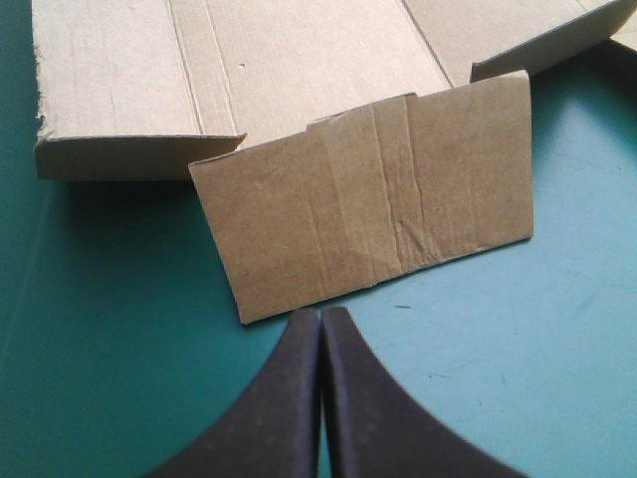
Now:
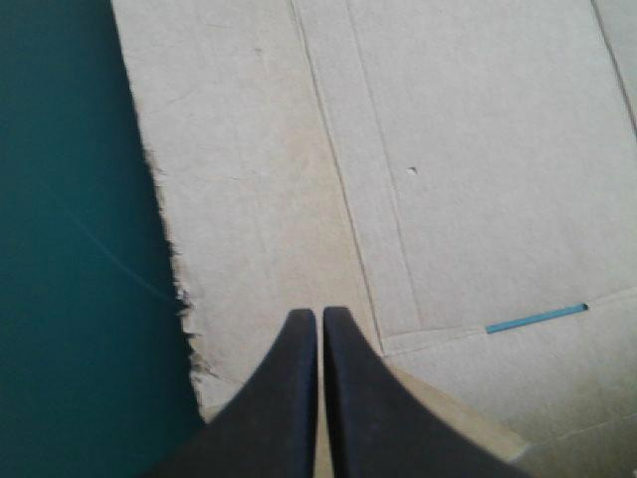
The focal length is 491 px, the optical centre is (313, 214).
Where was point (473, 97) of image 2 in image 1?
[287, 19]
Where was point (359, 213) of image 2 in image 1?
[200, 94]
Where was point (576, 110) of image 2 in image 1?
[365, 15]
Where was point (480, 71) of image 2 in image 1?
[292, 5]
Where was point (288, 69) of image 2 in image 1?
[156, 22]
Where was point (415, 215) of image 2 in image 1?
[242, 90]
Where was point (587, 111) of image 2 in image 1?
[373, 15]
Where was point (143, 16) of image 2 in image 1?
out of view
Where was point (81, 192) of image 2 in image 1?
out of view
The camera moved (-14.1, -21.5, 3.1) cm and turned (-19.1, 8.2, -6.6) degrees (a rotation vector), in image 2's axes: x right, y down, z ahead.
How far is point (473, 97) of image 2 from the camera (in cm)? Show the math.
In image 1: (287, 19)
Lens distortion: small
Corrected for the turn = (287, 19) rotated by (19.1, -8.2, 6.6) degrees = (240, -222)
Parallax in y = -222 - 97 = -319 px
Pixels from centre = -222 - 214 = -436 px
Depth = (focal length · move down - pixels from centre · move ahead) / parallax = (491 · (-21.5) - (-436) · 3.1) / (-319) = (-10556.5 - (-1351.6)) / (-319) = -9204.9 / (-319) = 28.9 cm
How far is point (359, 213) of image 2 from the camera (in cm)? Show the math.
In image 1: (200, 94)
Lens distortion: small
Corrected for the turn = (200, 94) rotated by (19.1, -8.2, 6.6) degrees = (125, -135)
Parallax in y = -135 - 213 = -348 px
Pixels from centre = -135 - 214 = -349 px
Depth = (focal length · move down - pixels from centre · move ahead) / parallax = (491 · (-21.5) - (-349) · 3.1) / (-348) = (-10556.5 - (-1081.9)) / (-348) = -9474.6 / (-348) = 27.2 cm
